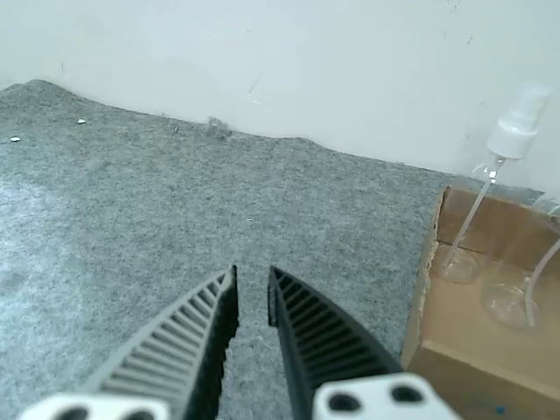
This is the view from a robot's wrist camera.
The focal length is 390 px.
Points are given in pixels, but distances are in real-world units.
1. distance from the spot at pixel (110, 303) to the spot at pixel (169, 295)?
4.5 cm
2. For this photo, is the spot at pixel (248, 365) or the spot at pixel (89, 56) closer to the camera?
the spot at pixel (248, 365)
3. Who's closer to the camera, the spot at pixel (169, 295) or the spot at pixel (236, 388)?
the spot at pixel (236, 388)
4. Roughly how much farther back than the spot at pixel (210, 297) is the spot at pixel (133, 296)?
20.4 cm
